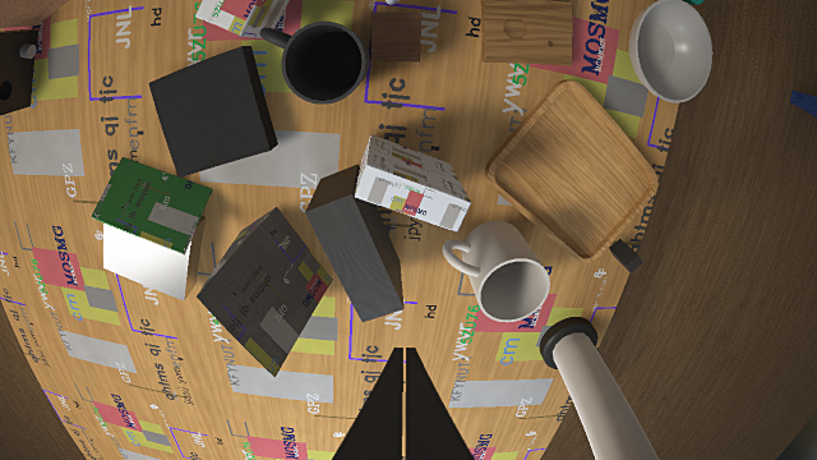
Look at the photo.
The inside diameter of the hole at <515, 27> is 25 millimetres.
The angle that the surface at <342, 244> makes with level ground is 0 deg.
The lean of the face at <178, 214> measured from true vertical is 42 deg.
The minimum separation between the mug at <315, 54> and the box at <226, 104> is 32 millimetres.
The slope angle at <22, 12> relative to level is 90 deg.
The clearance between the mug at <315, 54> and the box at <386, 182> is 52 millimetres.
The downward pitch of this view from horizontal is 65 deg.
